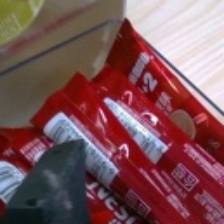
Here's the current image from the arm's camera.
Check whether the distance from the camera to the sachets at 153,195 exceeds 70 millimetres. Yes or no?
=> yes
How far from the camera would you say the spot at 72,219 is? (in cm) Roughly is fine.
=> 8 centimetres
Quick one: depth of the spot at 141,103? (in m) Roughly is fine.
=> 0.15 metres
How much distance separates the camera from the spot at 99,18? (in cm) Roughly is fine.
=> 16 centimetres
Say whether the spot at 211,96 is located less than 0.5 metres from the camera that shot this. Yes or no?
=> yes
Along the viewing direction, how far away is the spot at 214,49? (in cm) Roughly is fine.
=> 28 centimetres
